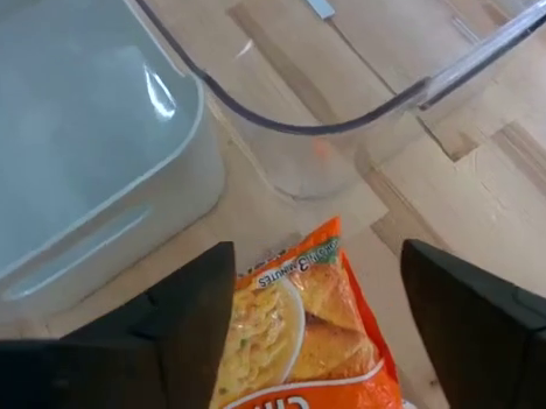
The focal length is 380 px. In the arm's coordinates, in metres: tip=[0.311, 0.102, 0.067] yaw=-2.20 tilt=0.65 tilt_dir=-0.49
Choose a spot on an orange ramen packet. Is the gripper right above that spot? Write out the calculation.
Orange ramen packet: pixel (299, 338)
Going straight down, the gripper lands at: (328, 277)
Offset right in the image ≈ -0.012 m
Offset up in the image ≈ -0.023 m
Image right, in the arm's axes = (cos(yaw), sin(yaw)) = (cos(-2.20), sin(-2.20)) = (-0.589, -0.808)
Image up, in the arm's axes = (-sin(yaw), cos(yaw)) = (0.808, -0.589)
Move = offset right * image right + offset up * image up = -0.012 * (-0.589, -0.808) + (-0.023) * (0.808, -0.589) = (-0.012, 0.023) m
Goal = tip + move = (0.311, 0.102) + (-0.012, 0.023) = (0.299, 0.125) m
Distance to move = sqrt((-0.012)^2 + 0.023^2) = 0.026 m
Lined up (within 0.02 m)? 0.026 >= 0.02, so no
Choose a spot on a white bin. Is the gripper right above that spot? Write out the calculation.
White bin: pixel (36, 141)
Going straight down, the gripper lands at: (328, 277)
Offset right in the image ≈ -0.163 m
Offset up in the image ≈ 0.077 m
Image right, in the arm's axes = (cos(yaw), sin(yaw)) = (cos(-2.20), sin(-2.20)) = (-0.589, -0.808)
Image up, in the arm's axes = (-sin(yaw), cos(yaw)) = (0.808, -0.589)
Move = offset right * image right + offset up * image up = -0.163 * (-0.589, -0.808) + 0.077 * (0.808, -0.589) = (0.158, 0.086) m
Goal = tip + move = (0.311, 0.102) + (0.158, 0.086) = (0.469, 0.188) m
Distance to move = sqrt(0.158^2 + 0.086^2) = 0.180 m
Lined up (within 0.02 m)? 0.180 >= 0.02, so no
